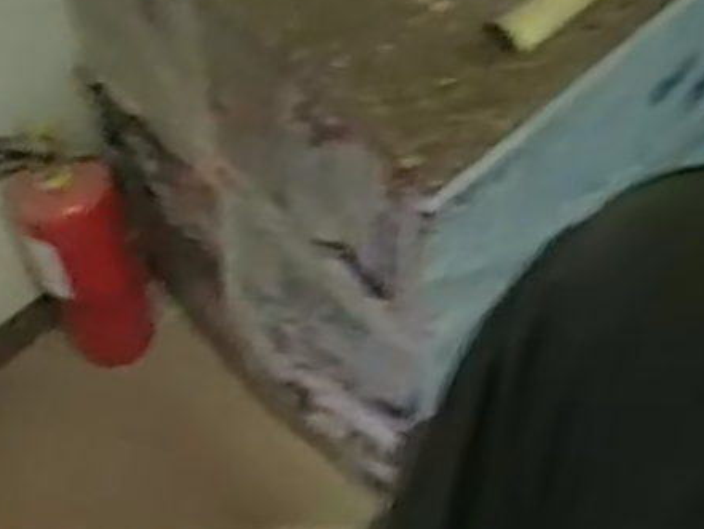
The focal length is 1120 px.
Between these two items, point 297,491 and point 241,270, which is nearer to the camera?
point 241,270

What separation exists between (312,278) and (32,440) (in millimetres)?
725

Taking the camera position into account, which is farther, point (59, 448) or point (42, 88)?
point (59, 448)

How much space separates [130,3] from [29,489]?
887 millimetres

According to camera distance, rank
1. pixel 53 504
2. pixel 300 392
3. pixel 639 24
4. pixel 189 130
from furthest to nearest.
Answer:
pixel 53 504, pixel 300 392, pixel 189 130, pixel 639 24

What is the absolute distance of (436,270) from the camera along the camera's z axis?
1003 millimetres

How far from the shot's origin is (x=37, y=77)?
151.1cm

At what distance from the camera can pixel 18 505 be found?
1712mm

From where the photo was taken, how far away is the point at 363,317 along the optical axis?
3.915ft

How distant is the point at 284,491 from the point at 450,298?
2.697 feet

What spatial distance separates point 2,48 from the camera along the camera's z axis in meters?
1.470

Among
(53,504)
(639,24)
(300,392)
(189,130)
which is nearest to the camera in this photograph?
(639,24)

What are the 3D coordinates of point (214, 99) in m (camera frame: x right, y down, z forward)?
(-0.133, -0.160, 1.081)

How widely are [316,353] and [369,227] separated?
34.6 centimetres

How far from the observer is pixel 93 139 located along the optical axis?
163.8 cm

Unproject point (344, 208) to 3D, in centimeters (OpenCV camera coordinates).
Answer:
(-0.8, -5.2, 105.6)

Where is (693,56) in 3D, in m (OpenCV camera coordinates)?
(0.325, -0.198, 1.085)

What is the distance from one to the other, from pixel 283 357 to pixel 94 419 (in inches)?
18.29

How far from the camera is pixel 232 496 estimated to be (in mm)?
1802

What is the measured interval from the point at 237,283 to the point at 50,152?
0.920ft

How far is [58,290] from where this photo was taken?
1.496 meters

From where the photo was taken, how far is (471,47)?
2.885ft

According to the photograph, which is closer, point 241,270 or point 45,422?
point 241,270
